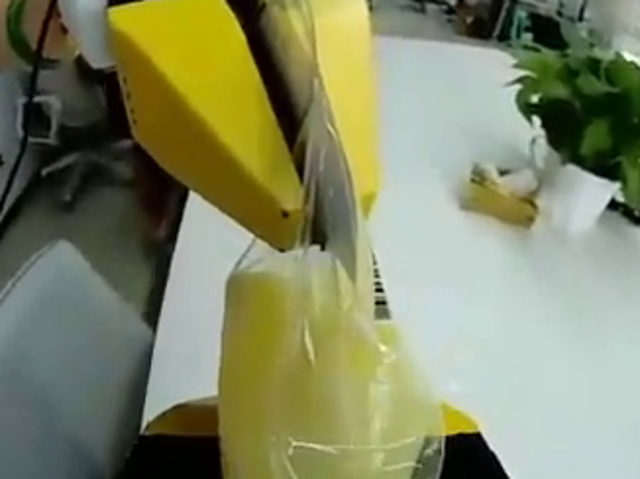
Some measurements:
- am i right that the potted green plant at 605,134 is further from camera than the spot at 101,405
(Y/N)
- Y
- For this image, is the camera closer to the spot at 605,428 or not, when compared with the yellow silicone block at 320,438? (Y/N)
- N
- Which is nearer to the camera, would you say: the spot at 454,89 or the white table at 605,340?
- the white table at 605,340
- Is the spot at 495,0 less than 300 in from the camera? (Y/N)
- Y
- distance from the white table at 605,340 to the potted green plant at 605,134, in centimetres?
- 29 cm
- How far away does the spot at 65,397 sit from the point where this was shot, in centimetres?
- 32 cm
